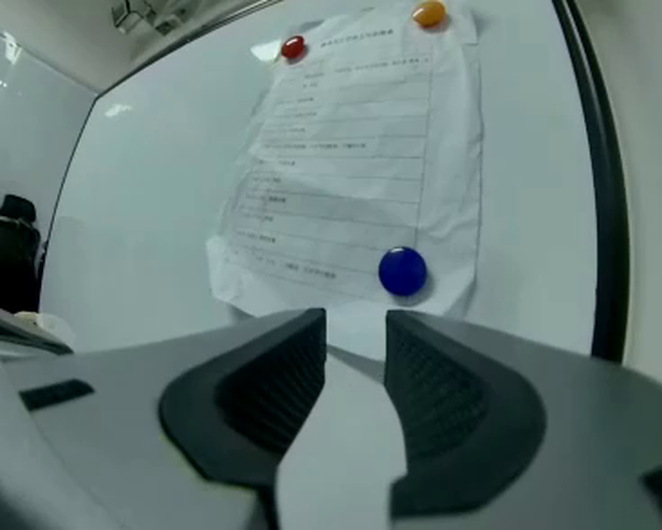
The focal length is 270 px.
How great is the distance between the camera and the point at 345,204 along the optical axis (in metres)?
0.184

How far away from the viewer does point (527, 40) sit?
0.403ft

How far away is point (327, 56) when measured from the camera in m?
0.205

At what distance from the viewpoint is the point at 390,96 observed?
17.4 cm

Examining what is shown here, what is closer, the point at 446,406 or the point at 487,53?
the point at 446,406

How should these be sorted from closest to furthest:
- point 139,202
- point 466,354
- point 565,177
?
point 466,354 < point 565,177 < point 139,202

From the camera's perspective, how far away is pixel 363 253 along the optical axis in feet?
0.575

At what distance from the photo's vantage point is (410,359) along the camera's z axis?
0.104 meters

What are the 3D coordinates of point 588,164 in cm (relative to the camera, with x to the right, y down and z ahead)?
(15.1, -4.8, 11.3)

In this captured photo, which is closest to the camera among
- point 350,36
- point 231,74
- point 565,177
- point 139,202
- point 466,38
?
point 565,177

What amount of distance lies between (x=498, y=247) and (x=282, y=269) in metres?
0.143

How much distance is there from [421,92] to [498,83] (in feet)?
0.185

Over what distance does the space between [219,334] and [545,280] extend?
157 mm

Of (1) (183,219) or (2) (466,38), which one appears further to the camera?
(1) (183,219)

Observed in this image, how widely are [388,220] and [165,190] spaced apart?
0.938ft

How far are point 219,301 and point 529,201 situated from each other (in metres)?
0.249

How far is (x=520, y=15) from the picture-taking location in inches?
4.82

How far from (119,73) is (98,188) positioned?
2.671 meters

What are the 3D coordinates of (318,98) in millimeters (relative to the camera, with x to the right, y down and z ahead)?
(-13, -143, 206)

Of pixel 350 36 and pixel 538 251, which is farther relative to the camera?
pixel 350 36

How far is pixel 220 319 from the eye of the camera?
0.792 feet

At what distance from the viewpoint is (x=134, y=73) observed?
48.2 cm

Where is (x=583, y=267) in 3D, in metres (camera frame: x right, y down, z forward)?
(0.136, 0.011, 0.119)
